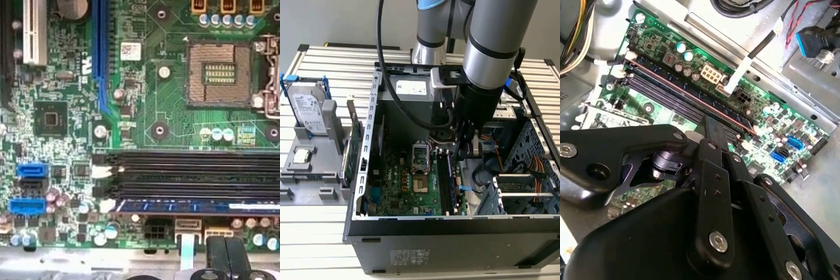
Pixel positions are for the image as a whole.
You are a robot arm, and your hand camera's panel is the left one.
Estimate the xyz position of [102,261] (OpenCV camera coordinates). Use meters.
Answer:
(-0.026, 0.086, 0.281)

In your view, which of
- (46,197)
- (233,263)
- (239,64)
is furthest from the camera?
(46,197)

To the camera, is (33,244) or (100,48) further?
(33,244)

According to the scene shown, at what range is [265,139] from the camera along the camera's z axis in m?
0.24

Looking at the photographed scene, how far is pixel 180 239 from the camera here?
0.25 meters

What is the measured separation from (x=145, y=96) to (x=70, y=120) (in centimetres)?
5.3

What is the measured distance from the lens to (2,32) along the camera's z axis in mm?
253

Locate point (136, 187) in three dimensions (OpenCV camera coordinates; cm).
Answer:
(-0.1, 3.1, 25.5)

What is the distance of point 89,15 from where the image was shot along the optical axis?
25.4 centimetres

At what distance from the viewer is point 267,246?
243 mm

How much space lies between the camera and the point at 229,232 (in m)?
0.24

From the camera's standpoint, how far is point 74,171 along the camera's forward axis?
0.27m

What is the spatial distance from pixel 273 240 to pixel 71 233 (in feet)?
0.45

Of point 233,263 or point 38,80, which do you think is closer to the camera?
point 233,263

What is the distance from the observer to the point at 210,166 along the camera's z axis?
0.805 feet

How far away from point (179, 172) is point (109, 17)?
11.0 centimetres

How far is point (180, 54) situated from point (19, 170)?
0.13 meters
